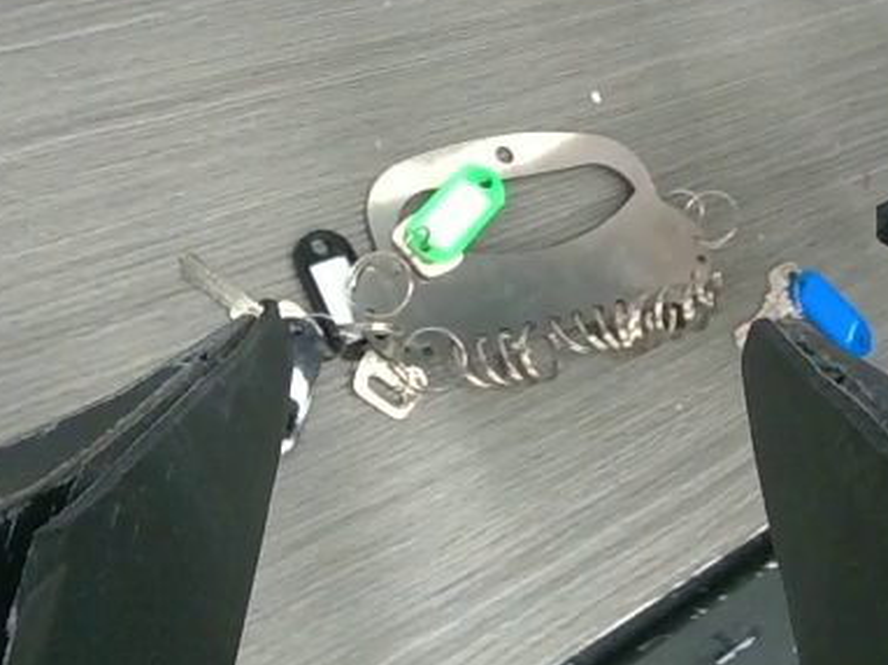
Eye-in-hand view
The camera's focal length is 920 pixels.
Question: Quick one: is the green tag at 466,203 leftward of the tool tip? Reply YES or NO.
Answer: YES.

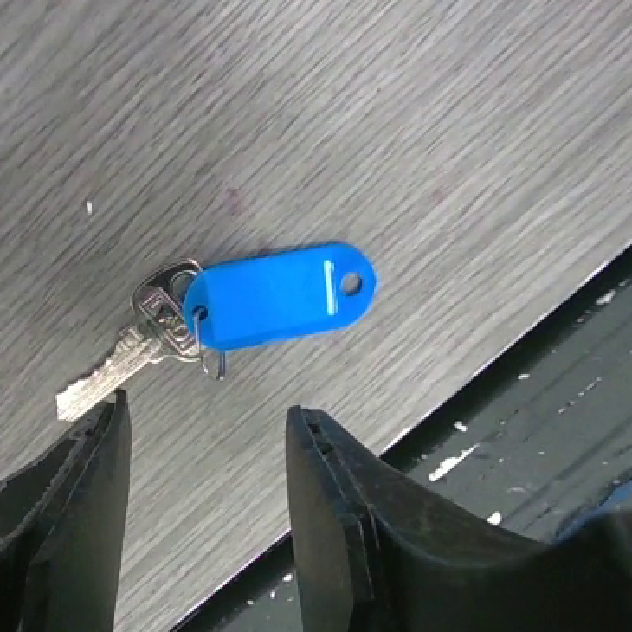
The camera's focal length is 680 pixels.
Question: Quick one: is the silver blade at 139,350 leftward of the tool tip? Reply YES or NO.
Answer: YES.

